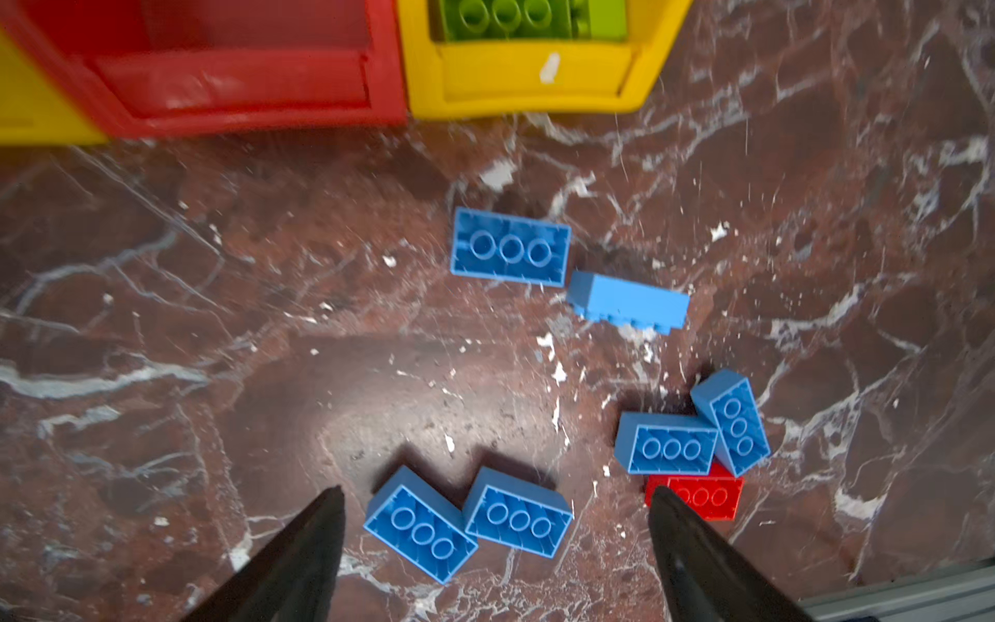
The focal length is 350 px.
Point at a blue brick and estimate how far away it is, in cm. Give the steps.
Pixel: (502, 247)
Opposite edges: (453, 240), (567, 255)
Size in the image = sqrt((567 - 453)^2 + (255 - 240)^2) = 115 px
Physical size ≈ 6.4 cm
Distance = focal length * physical size / size in the image = 350 * 6.4 / 115 = 19.5 cm
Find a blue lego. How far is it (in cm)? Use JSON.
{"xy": [520, 514], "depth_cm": 22.6}
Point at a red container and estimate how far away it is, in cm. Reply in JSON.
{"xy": [167, 68], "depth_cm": 12.8}
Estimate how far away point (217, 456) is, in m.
0.198
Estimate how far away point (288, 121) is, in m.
0.152
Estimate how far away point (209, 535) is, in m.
0.205
